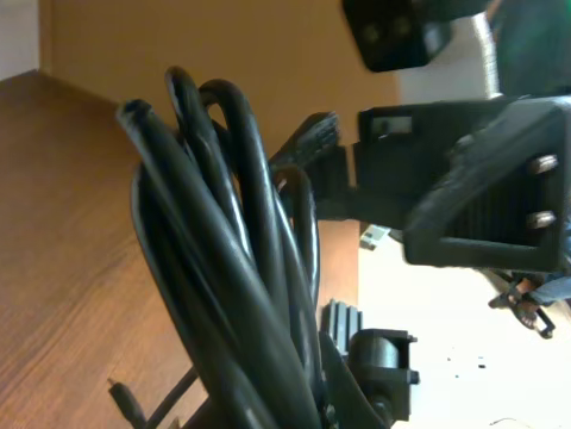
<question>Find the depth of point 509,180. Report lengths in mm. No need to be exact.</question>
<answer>138</answer>
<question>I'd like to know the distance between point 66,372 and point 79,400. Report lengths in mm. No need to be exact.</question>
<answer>37</answer>
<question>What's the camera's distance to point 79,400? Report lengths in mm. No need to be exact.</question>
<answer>410</answer>
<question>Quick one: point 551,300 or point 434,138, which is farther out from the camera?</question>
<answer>point 551,300</answer>
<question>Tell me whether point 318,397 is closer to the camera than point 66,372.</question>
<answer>Yep.</answer>
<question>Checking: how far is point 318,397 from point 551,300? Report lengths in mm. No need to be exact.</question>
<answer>2967</answer>
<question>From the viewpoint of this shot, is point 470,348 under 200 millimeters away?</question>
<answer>Nope.</answer>
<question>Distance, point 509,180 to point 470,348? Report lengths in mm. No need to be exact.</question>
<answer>298</answer>
